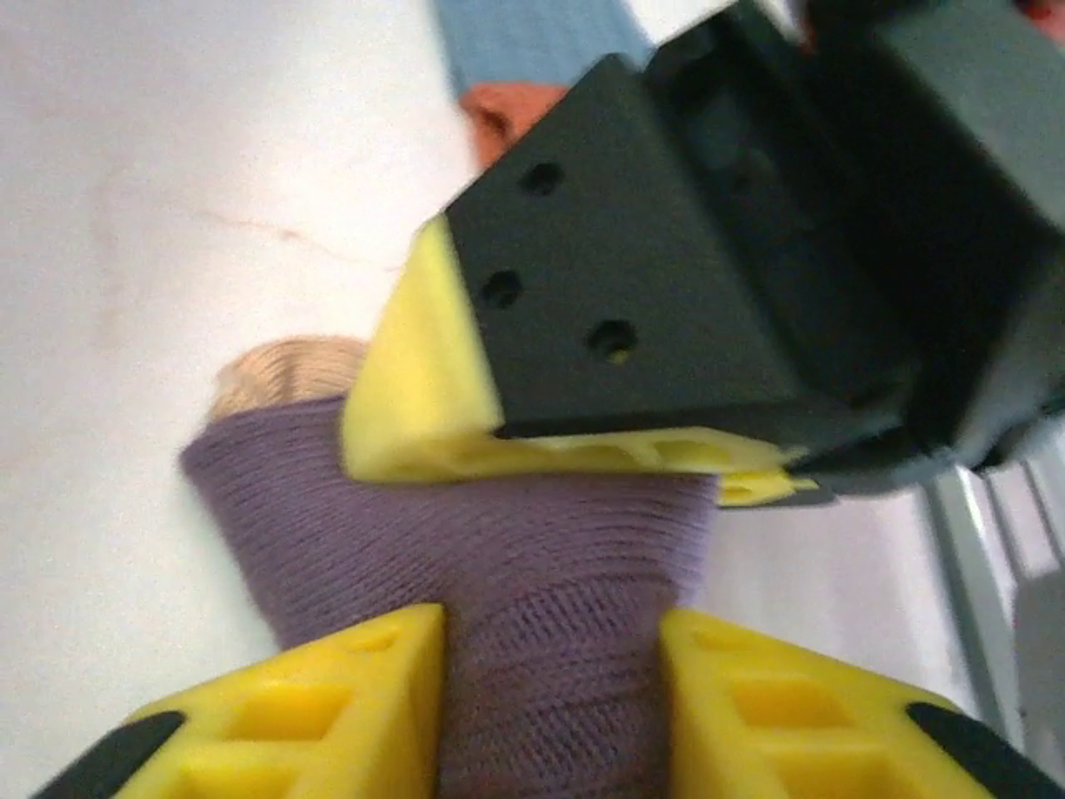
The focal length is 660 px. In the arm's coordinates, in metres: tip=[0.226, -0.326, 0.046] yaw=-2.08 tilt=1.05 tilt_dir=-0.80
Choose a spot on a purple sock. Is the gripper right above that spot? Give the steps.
Purple sock: at (553, 570)
Going straight down, the gripper lands at: (544, 642)
Error right in the picture ≈ -0.004 m
Error up in the picture ≈ 0.007 m
Picture right, in the arm's axes = (cos(yaw), sin(yaw)) = (cos(-2.08), sin(-2.08)) = (-0.487, -0.873)
Picture up, in the arm's axes = (-sin(yaw), cos(yaw)) = (0.873, -0.487)
Move = error right × picture right + error up × picture up = -0.004 × (-0.487, -0.873) + 0.007 × (0.873, -0.487) = (0.008, 0.000) m
New position = tip + move = (0.226, -0.326) + (0.008, 0.000) = (0.234, -0.326) m
Length of the move = √(0.008² + 0.000²) = 0.008 m
Lined up (within 0.02 m)? 0.008 < 0.02, so yes
